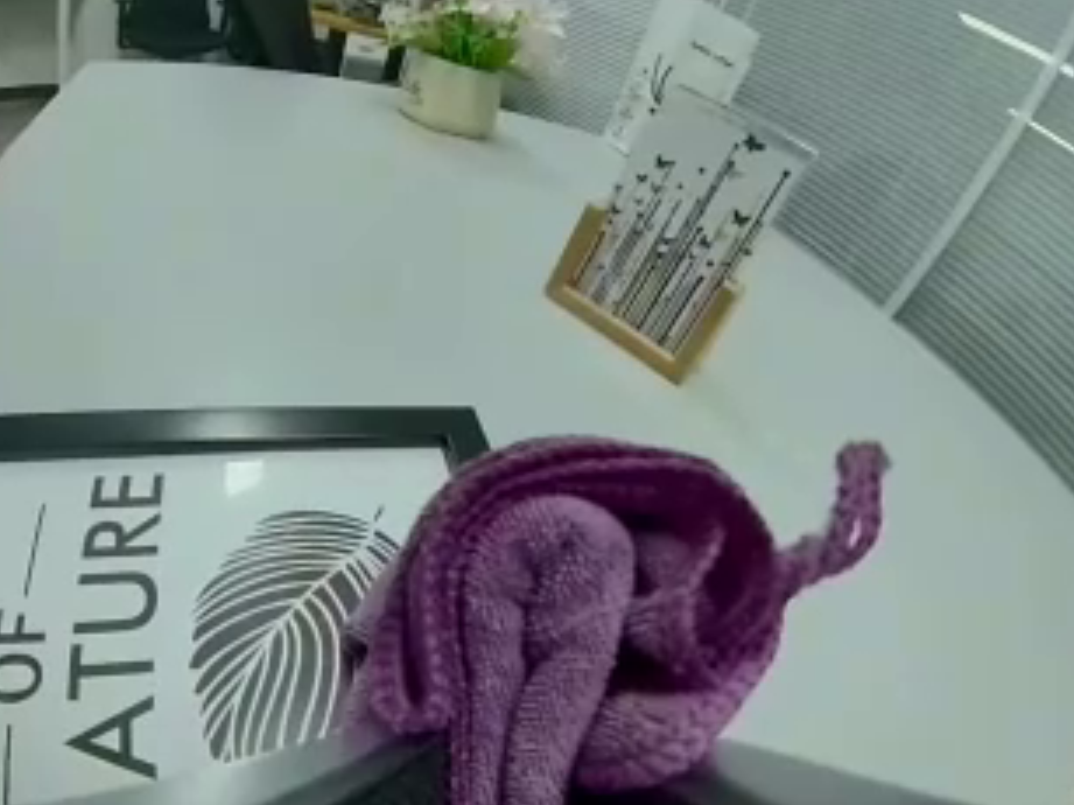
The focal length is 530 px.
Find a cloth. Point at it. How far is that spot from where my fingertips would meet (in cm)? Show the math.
Where the fingertips would meet: at (483, 718), depth ≈ 10.7 cm
Cloth: at (582, 607), depth ≈ 8.6 cm
Ahead = object depth - fingertip depth = 8.6 - 10.7 = -2.1 cm
Right of the fingertips ≈ 1.8 cm
Down from the fingertips ≈ -3.0 cm
Distance = sqrt(ahead^2 + right^2 + down^2) = sqrt((-2.1)^2 + 1.8^2 + (-3.0)^2) = 4.1 cm
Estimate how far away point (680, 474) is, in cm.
9.0
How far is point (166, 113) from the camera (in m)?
0.36
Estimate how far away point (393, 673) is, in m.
0.10
